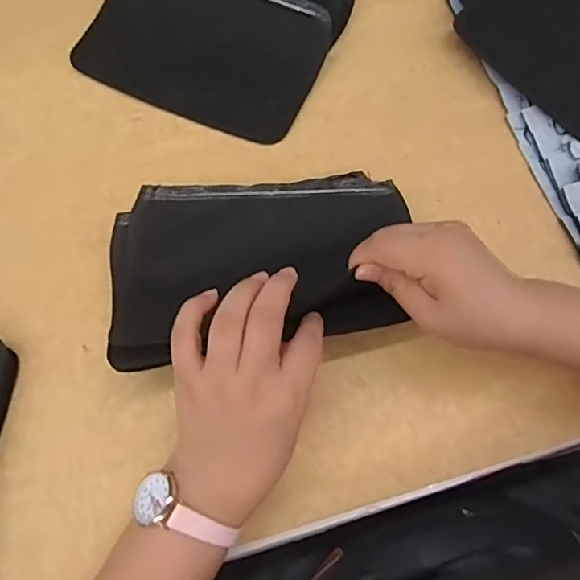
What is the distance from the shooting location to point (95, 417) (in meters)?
0.39

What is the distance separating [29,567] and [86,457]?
0.232ft

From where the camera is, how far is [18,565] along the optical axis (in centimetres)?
35.6

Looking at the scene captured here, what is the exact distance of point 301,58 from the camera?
485 mm

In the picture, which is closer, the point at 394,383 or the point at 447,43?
the point at 394,383

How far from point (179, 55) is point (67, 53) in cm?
10.9

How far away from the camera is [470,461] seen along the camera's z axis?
0.37 metres

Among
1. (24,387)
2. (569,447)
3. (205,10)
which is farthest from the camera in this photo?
(205,10)

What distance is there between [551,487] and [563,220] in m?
0.26

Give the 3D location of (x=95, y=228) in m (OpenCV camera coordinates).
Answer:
(-0.161, -0.051, 0.444)

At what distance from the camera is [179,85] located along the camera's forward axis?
492mm

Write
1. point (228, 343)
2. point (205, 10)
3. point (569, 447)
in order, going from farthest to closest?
point (205, 10), point (569, 447), point (228, 343)

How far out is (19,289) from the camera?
424 millimetres

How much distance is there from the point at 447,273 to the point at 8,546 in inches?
13.07

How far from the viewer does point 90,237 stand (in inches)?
17.37

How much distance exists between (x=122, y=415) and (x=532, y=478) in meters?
0.38

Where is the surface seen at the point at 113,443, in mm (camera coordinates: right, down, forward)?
(-124, 108, 384)

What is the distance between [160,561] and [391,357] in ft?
0.67

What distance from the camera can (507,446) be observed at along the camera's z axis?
1.217 feet

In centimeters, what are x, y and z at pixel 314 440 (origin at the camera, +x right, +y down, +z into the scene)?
(1.8, 10.6, 37.6)

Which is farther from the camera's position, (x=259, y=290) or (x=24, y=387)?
(x=24, y=387)

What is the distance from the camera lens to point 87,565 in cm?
35.3
